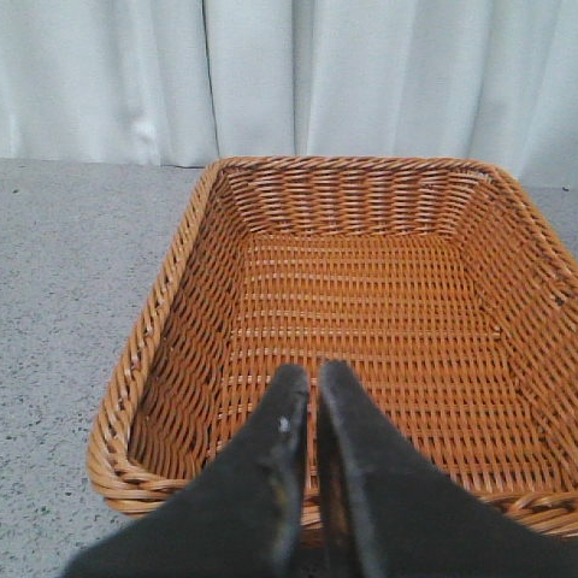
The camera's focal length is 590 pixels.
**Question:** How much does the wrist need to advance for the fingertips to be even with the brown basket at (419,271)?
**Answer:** About 0.312m.

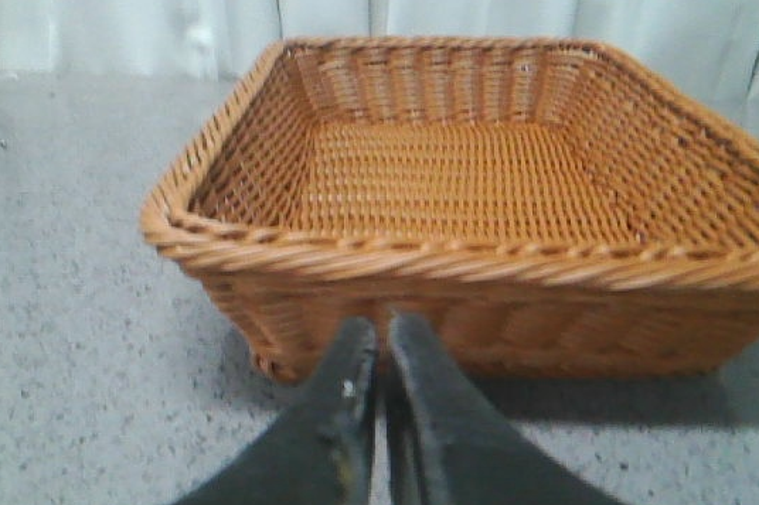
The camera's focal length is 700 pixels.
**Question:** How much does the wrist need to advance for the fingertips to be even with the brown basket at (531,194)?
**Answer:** About 0.269m.

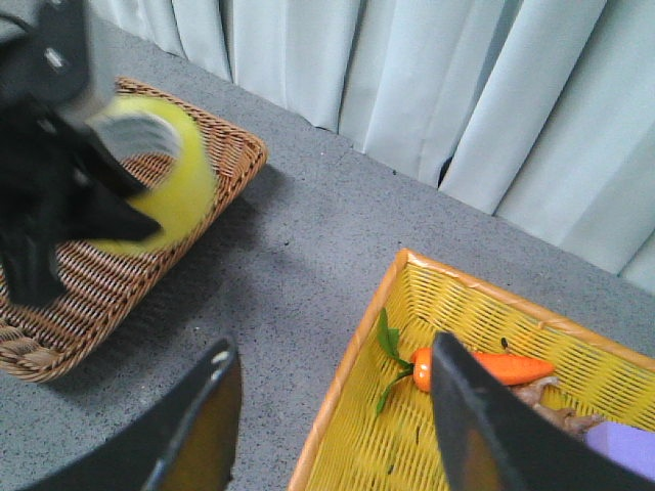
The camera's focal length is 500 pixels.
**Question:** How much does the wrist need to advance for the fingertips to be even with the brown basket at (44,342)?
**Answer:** About 0.304m.

